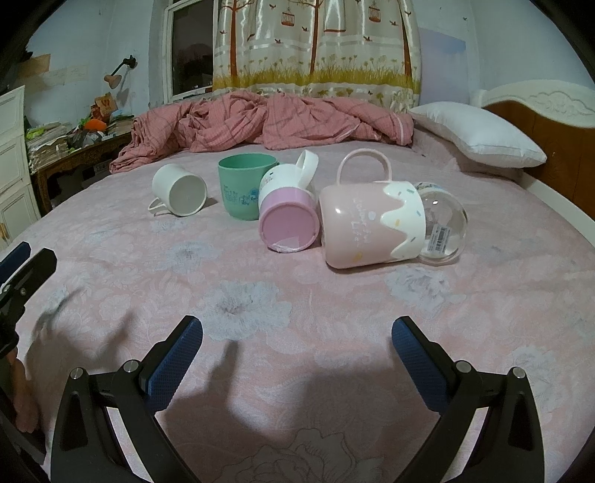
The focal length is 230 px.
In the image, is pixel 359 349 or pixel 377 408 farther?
pixel 359 349

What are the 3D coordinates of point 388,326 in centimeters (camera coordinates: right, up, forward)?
(6.5, -5.4, 14.8)

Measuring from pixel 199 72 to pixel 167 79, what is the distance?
309 mm

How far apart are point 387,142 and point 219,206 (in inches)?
36.44

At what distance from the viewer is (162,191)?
332 millimetres

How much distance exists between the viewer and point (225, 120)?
88.6 cm

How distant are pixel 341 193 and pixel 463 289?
14.9 centimetres

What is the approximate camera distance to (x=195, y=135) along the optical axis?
95.8 cm

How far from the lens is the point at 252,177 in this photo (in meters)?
0.296

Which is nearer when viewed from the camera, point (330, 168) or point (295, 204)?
point (295, 204)

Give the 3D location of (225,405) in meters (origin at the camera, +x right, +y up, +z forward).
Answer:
(-0.041, -0.087, 0.102)

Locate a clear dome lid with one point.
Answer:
(442, 222)

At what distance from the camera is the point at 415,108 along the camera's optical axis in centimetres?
88.4

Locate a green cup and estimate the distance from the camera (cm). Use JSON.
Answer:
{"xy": [244, 185], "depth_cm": 30.2}

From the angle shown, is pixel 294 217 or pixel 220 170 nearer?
pixel 294 217

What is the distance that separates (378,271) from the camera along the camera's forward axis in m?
0.207

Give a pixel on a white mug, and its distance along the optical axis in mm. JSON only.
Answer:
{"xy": [178, 190], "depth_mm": 323}

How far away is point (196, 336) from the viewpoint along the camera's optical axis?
0.323 feet

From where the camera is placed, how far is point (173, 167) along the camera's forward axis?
35.6 cm

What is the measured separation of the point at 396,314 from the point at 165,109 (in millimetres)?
1313
